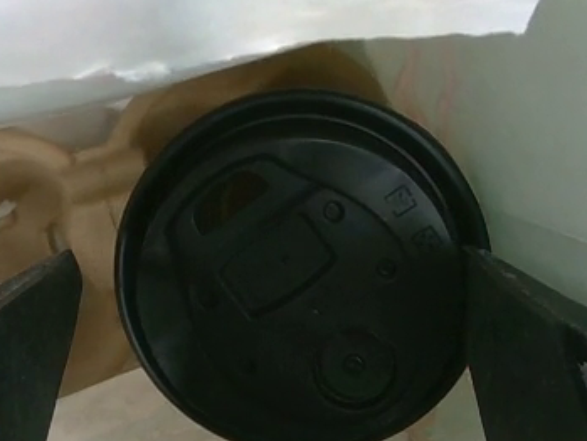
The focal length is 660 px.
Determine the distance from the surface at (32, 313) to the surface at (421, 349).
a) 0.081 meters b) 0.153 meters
a
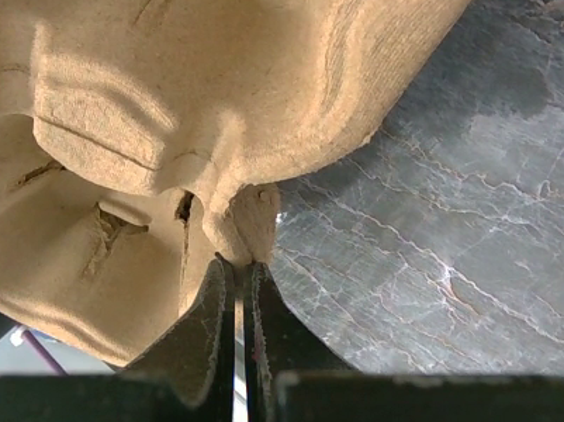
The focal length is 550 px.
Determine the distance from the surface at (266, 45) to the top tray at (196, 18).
0.016 meters.
